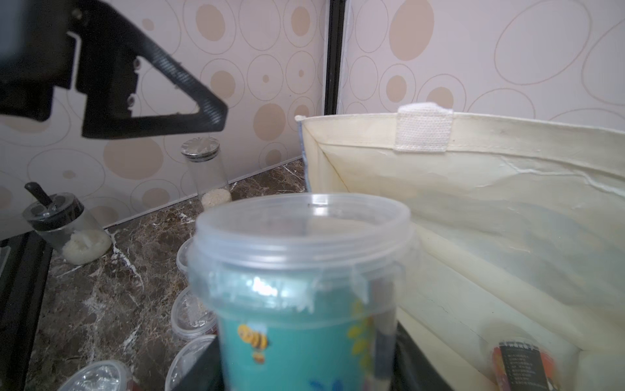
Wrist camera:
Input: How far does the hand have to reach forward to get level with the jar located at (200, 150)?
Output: 0.328 m
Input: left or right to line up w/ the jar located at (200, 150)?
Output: Left
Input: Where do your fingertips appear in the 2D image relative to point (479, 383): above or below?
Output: Above
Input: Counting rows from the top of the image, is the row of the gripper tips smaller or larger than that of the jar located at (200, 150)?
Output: Larger
